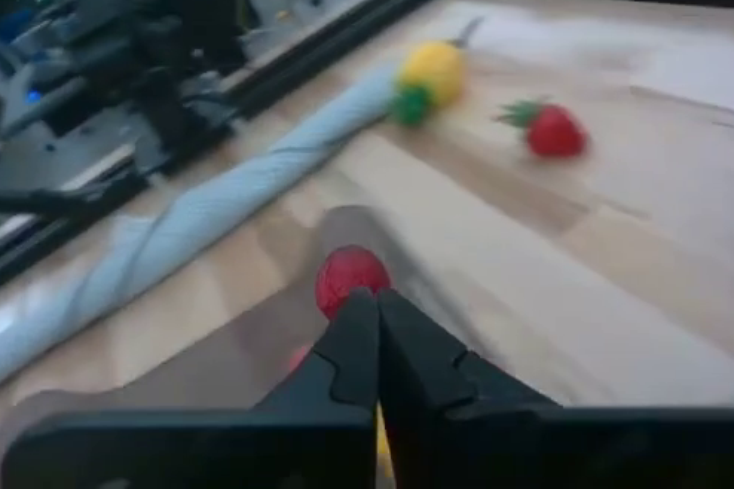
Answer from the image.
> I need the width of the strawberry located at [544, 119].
1 inch
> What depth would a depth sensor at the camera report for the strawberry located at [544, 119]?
11 inches
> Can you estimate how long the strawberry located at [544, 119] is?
2 inches
